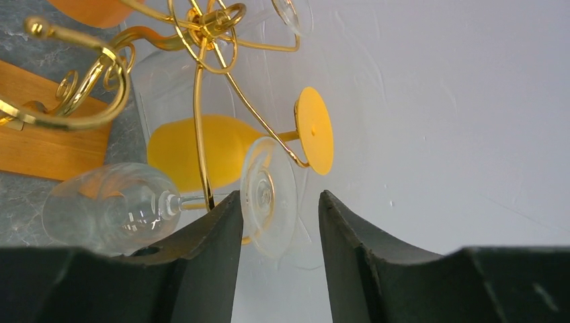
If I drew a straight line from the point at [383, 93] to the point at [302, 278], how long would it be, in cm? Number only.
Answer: 27.5
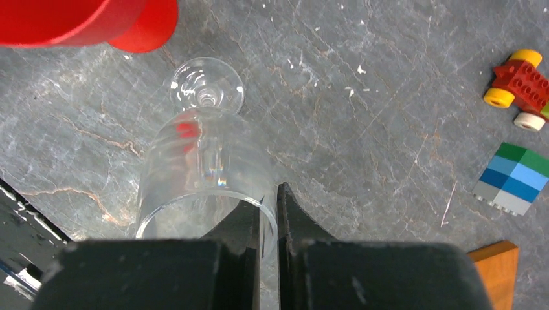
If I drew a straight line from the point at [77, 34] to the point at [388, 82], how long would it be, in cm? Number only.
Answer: 28.8
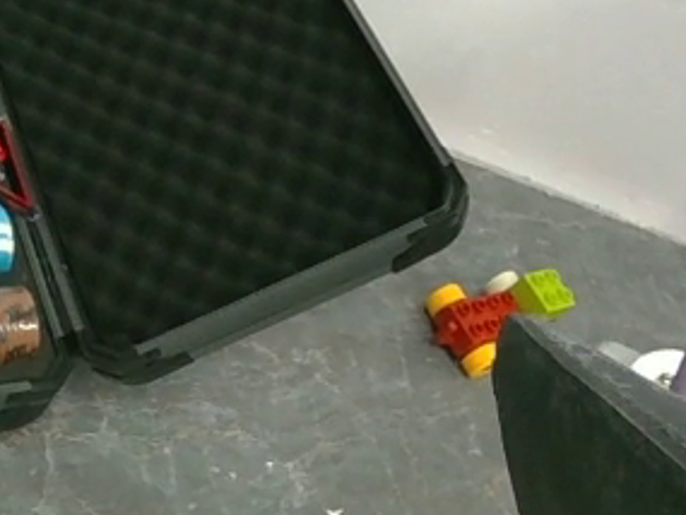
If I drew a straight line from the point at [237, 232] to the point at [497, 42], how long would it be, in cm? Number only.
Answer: 37.1
